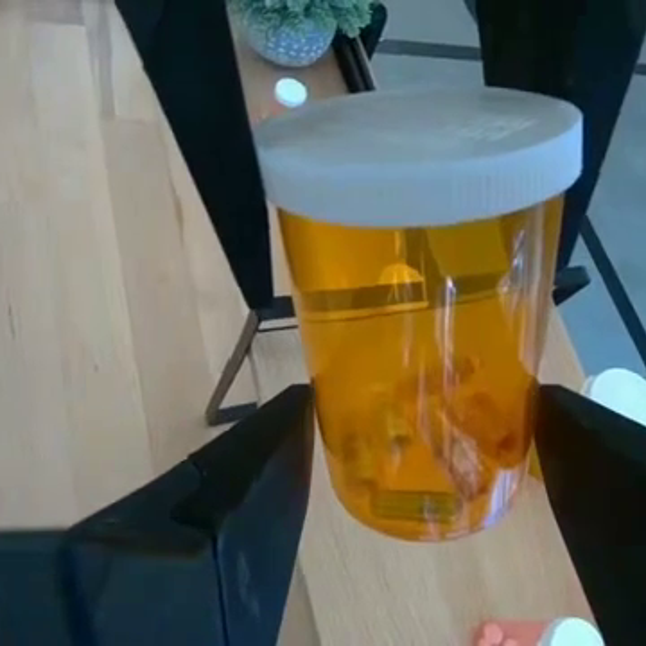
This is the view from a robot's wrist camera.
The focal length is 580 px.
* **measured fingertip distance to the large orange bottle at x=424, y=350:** 30 millimetres
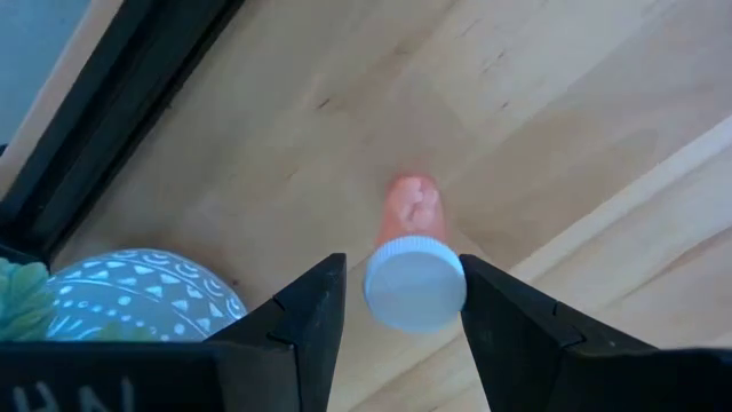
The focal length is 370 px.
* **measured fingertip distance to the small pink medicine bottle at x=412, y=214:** 29 millimetres
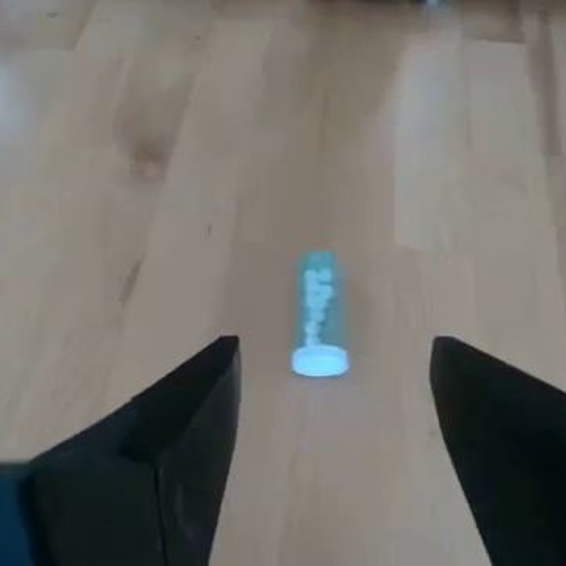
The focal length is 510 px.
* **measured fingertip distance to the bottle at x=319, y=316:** 140 millimetres
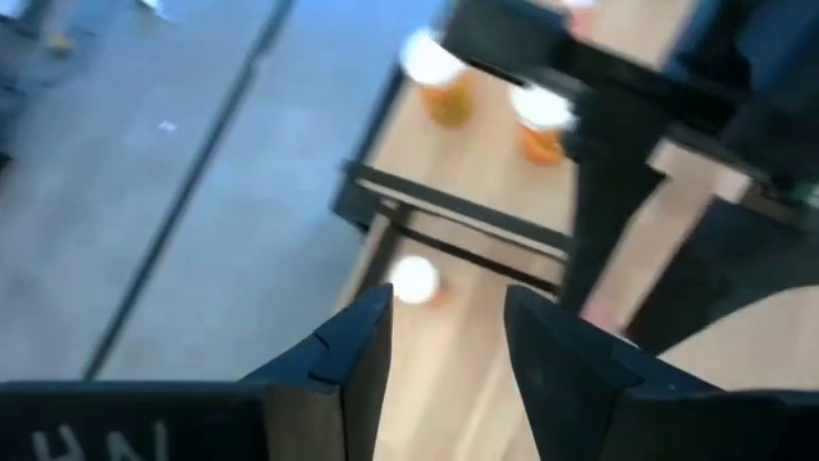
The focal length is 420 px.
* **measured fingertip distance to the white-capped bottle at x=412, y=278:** 294 millimetres
